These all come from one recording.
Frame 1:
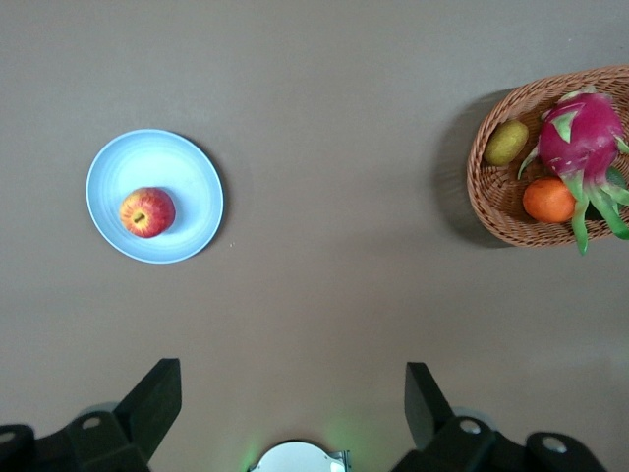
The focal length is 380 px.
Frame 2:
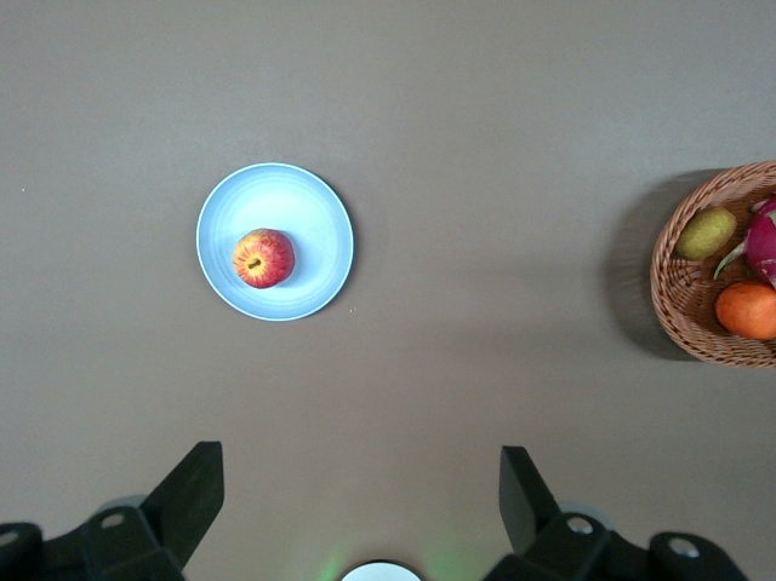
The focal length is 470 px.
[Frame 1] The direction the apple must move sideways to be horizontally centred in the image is right.
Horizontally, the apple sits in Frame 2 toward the left.
